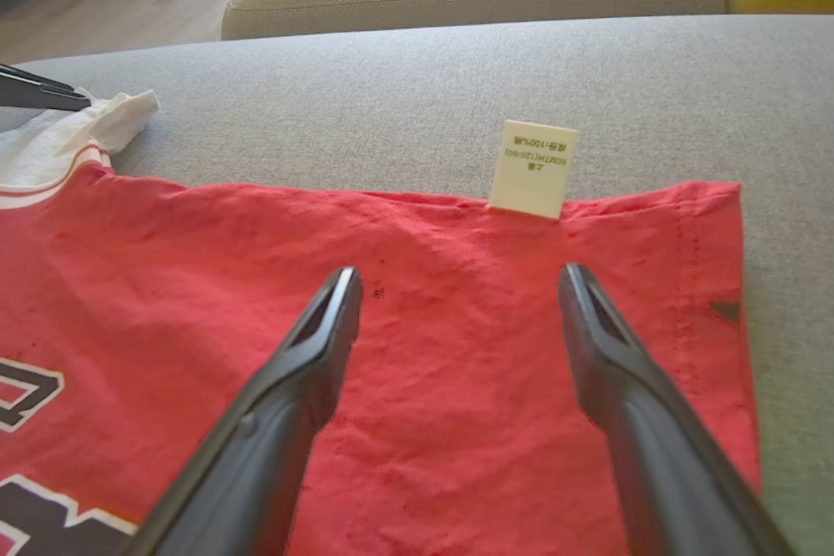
Operator: What's the small white care label's width in cm?
Robot: 2.6 centimeters.
Operator: Depth to the small white care label, please. In cm, please.
Robot: 17.3 centimeters.
